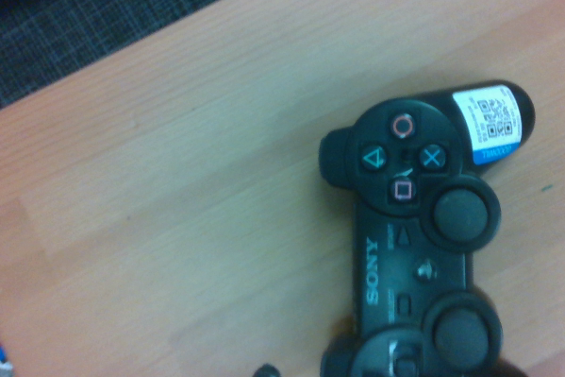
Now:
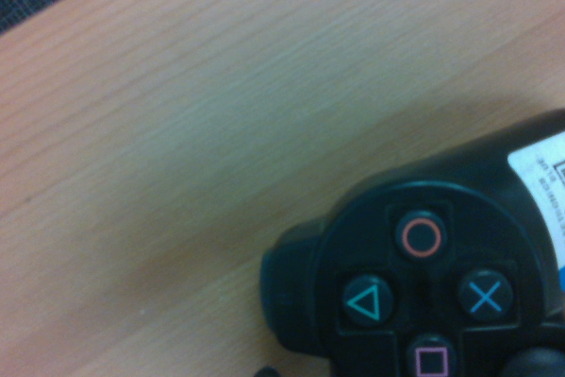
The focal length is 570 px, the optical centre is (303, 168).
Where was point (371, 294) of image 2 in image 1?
[375, 153]
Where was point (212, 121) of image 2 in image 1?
[296, 75]
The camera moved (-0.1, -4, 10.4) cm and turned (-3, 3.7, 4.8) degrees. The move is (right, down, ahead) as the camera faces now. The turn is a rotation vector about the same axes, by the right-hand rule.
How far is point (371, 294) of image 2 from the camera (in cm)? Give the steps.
In image 1: (375, 153)
Lens distortion: small
With the camera's turn undone = (375, 153) rotated by (3, -3.7, -4.8) degrees = (335, 119)
Disparity in y = 119 - 294 = -175 px
Pixels from centre = 119 - 168 = -49 px
Depth = (focal length * move down - pixels from centre * move ahead) / disparity = (570 * (-4) - (-49) * 10.4) / (-175) = (-2280 - (-509.6)) / (-175) = -1770.4 / (-175) = 10.1 cm
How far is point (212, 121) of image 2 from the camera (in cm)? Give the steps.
In image 1: (296, 75)
Lens distortion: small
With the camera's turn undone = (296, 75) rotated by (3, -3.7, -4.8) degrees = (250, 46)
Disparity in y = 46 - 121 = -75 px
Pixels from centre = 46 - 168 = -122 px
Depth = (focal length * move down - pixels from centre * move ahead) / disparity = (570 * (-4) - (-122) * 10.4) / (-75) = (-2280 - (-1268.8)) / (-75) = -1011.2 / (-75) = 13.5 cm
